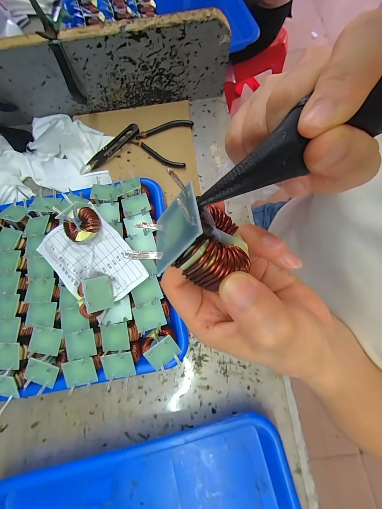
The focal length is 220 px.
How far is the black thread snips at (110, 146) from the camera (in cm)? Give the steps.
Opposite edges: (83, 172), (138, 127)
True span ≈ 11.7 cm
Span in the image = √((138 - 83)² + (172 - 127)²) = 71 px
Distance from the camera = focal length × true span / span in the image = 220 × 11.7 / 71 = 36.3 cm
